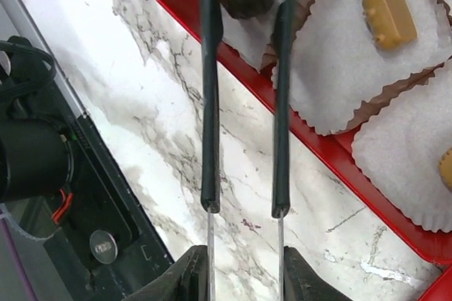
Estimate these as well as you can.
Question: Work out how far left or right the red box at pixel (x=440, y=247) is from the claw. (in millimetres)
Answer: Close to 90 mm right.

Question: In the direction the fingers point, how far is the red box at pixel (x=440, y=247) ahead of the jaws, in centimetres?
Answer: The red box at pixel (x=440, y=247): 1.8 cm.

